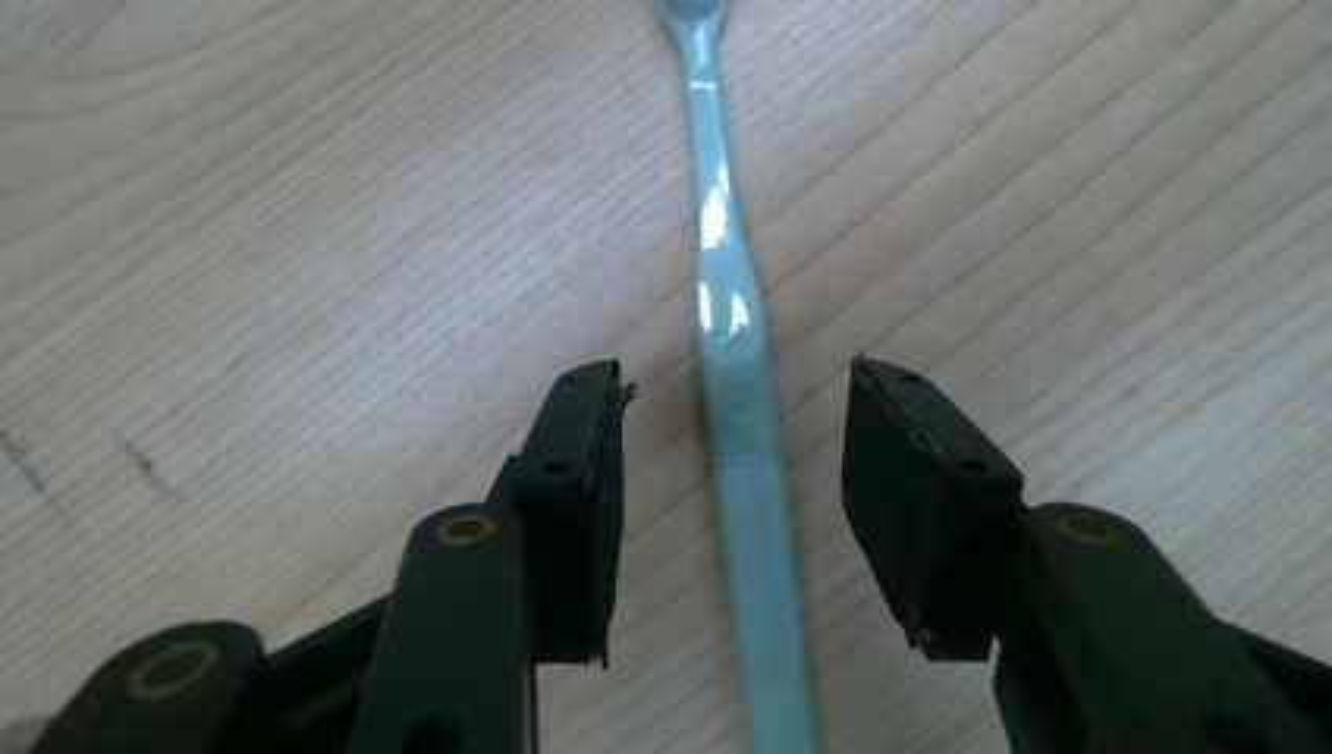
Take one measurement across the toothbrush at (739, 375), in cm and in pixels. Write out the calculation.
Actual size ≈ 1.2 cm
Edges: (705, 380), (770, 371)
Size in pixels = √((770 − 705)² + (380 − 371)²) = 66 px
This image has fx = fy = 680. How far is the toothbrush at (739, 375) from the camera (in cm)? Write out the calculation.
Distance = focal length × actual size ÷ size in pixels = 680 × 1.2 ÷ 66 = 12.4 cm
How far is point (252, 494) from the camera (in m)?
0.133
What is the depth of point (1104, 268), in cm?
12.0
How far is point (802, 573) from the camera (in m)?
0.130
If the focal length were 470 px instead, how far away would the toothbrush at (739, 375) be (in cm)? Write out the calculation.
Distance = focal length × actual size ÷ size in pixels = 470 × 1.2 ÷ 66 = 8.5 cm
